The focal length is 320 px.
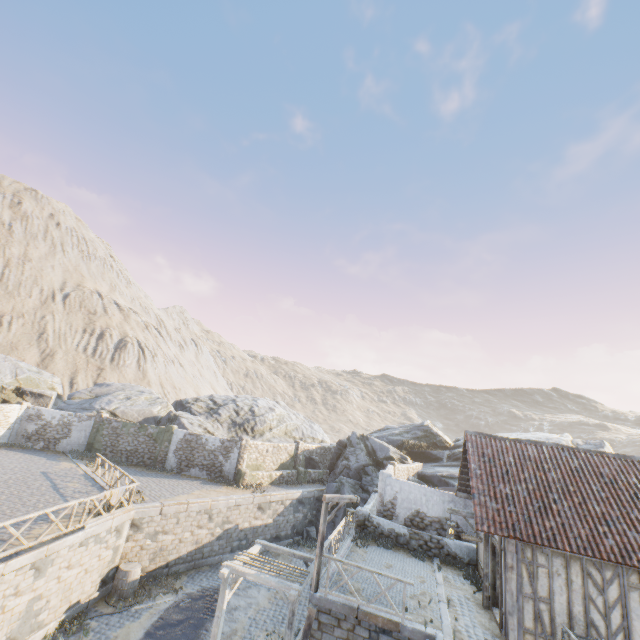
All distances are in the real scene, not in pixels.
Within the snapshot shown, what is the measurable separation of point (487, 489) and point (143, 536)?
16175 mm

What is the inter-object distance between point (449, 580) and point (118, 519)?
14754 mm

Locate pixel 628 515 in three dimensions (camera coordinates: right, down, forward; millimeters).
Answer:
(10077, 6386, 10453)

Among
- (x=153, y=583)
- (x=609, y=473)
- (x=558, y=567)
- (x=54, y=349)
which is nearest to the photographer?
(x=558, y=567)

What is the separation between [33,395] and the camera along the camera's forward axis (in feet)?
88.6

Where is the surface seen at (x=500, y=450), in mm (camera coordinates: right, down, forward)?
(7412, 5359, 13141)

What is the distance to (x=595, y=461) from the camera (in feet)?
40.2

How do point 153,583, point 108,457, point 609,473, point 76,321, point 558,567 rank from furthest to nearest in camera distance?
point 76,321
point 108,457
point 153,583
point 609,473
point 558,567

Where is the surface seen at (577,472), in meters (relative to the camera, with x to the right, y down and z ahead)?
(9.60, 5.69, 11.93)

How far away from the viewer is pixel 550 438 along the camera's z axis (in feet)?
94.3

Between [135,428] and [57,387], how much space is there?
43.2 ft

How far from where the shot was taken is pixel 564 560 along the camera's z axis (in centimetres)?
979

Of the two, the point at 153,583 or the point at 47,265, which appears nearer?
the point at 153,583

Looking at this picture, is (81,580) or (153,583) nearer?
(81,580)

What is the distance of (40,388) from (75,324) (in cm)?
2980

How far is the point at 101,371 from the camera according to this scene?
48750 millimetres

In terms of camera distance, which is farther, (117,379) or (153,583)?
(117,379)

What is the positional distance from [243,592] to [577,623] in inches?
555

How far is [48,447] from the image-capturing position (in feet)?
82.6

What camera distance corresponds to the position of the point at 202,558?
18.1 m

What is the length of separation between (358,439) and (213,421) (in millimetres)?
14289

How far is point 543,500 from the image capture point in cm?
1110

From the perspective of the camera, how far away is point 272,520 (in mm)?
21844
